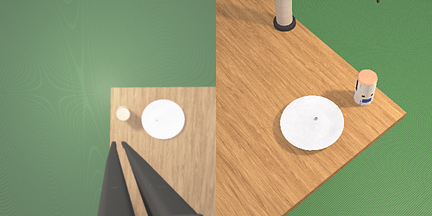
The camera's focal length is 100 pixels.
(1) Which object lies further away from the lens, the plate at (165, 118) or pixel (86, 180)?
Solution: pixel (86, 180)
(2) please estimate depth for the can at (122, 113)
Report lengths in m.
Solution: 0.43 m
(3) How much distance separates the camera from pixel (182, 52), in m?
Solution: 1.22 m
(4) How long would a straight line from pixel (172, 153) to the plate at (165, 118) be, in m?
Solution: 0.20 m
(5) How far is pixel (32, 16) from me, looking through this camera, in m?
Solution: 1.52 m
